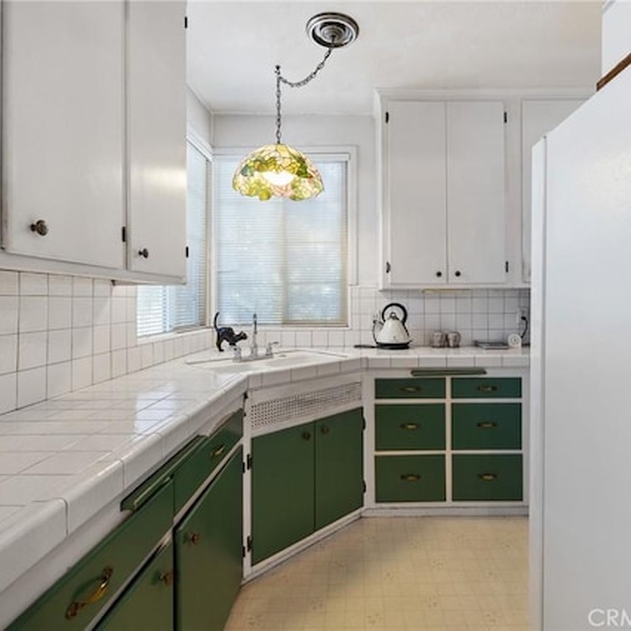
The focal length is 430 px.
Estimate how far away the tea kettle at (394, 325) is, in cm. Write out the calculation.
Endpoints: (391, 302), (391, 349)
Physical size ≈ 29.3 cm
Size in pixels = 349 - 302 = 47 px
Distance = focal length × physical size / size in pixels = 430 × 29.3 / 47 = 268.1 cm
